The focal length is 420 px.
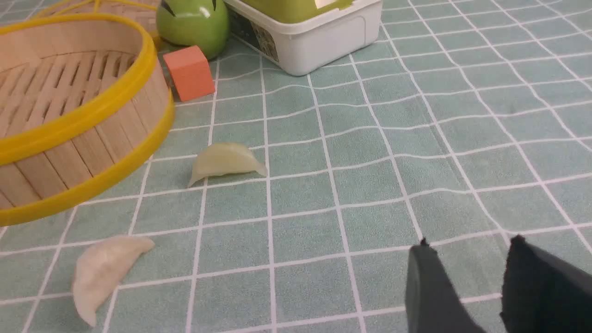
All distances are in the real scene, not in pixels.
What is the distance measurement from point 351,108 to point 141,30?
0.670ft

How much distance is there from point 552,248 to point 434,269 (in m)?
0.203

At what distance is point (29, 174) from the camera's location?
289 millimetres

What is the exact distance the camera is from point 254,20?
16.52 inches

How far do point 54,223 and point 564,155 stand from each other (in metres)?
0.378

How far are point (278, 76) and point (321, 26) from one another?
67 millimetres

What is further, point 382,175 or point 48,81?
point 48,81

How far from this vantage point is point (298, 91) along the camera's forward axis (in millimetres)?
407

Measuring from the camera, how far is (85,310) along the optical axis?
242 millimetres

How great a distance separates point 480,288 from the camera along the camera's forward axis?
0.240 m

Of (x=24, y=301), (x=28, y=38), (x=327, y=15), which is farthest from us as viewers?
(x=28, y=38)

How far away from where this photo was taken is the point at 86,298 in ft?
0.802

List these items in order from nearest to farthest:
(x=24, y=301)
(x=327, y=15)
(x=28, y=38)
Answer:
(x=24, y=301), (x=327, y=15), (x=28, y=38)

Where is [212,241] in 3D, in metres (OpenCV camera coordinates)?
(-0.062, 0.045, 0.282)

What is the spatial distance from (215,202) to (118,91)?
0.109 meters

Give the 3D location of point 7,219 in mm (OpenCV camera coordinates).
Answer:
(-216, 33, 306)

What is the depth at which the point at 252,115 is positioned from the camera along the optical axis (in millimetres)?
385

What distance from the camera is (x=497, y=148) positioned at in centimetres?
32.4

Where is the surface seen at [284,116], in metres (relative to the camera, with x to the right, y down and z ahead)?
(-0.019, -0.052, 0.379)

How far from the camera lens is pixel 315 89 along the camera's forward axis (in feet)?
1.337

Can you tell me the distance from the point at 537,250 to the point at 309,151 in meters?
0.247

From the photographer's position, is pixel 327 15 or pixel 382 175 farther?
pixel 327 15

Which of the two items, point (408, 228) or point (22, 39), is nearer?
point (408, 228)
